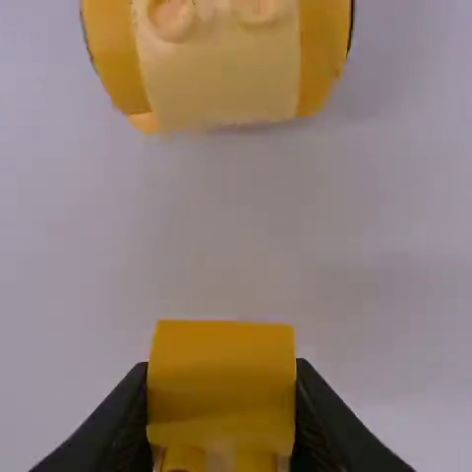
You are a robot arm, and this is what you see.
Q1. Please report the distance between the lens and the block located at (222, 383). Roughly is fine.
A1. about 80 mm

